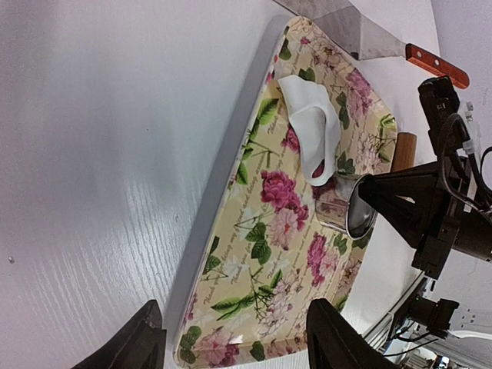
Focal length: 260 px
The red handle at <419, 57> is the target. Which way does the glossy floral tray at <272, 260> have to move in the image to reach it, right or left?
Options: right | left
right
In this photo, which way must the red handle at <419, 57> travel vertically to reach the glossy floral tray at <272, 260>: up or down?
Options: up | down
down
